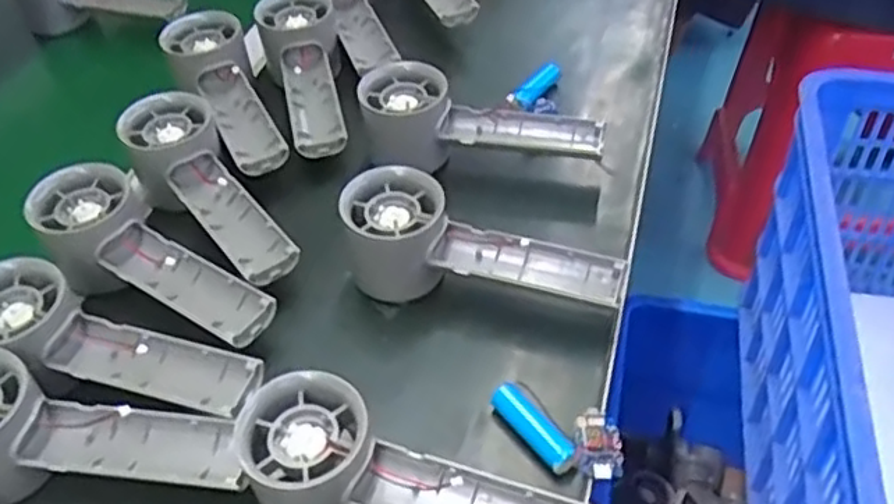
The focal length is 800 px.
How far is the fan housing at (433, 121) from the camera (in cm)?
53.1
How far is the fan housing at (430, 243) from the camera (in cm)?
45.0
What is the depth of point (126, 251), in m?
0.42
